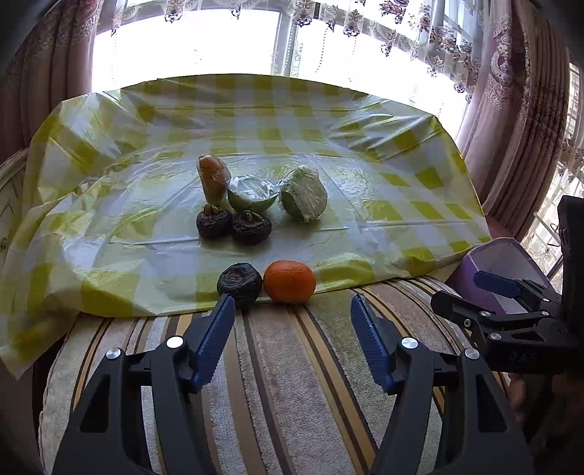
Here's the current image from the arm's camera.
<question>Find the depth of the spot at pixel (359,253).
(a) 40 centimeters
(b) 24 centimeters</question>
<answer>b</answer>
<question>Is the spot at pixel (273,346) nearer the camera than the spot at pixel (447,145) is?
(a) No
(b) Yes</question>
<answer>b</answer>
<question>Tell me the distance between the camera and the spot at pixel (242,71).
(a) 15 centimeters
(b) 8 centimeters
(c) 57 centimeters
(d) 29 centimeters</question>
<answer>c</answer>
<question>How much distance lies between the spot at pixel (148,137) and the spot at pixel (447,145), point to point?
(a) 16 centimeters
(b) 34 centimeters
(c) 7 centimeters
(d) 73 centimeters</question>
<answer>d</answer>
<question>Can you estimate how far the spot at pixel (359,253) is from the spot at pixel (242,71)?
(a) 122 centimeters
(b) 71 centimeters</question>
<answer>b</answer>
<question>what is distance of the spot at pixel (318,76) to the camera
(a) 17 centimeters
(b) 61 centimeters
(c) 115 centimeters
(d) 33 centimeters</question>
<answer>b</answer>
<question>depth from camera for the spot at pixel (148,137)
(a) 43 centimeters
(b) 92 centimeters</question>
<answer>a</answer>
